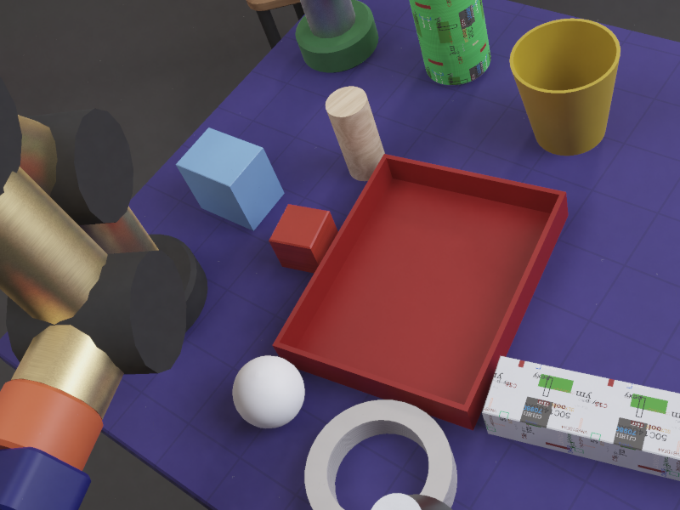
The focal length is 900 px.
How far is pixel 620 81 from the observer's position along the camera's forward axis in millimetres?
847

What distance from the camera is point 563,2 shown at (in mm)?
2305

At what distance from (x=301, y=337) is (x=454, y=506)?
197 millimetres

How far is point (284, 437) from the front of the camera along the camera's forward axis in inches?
28.18

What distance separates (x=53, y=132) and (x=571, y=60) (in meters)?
0.45

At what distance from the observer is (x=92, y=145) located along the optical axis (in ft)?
2.16

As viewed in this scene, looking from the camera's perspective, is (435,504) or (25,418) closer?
(435,504)

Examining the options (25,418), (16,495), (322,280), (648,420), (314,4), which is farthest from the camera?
(314,4)

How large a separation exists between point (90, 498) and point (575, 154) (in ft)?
4.43

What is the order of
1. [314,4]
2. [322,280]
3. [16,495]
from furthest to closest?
1. [314,4]
2. [322,280]
3. [16,495]

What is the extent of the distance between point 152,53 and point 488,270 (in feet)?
6.78

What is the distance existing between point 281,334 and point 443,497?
0.19 metres

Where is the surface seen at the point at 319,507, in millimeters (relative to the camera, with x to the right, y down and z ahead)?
(-15, 182, 648)

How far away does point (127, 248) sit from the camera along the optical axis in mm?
737

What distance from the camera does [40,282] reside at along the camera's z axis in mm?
581

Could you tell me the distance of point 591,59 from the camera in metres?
0.80

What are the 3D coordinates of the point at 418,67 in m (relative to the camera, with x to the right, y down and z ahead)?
(0.081, -0.193, 0.929)

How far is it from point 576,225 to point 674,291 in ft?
0.33

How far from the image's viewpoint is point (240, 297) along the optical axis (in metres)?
0.81

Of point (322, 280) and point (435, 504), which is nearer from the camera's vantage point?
point (435, 504)

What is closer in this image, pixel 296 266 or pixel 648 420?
pixel 648 420

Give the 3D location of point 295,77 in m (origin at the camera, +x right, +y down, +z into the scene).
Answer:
(-0.048, -0.190, 0.968)

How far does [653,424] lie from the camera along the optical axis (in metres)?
0.61
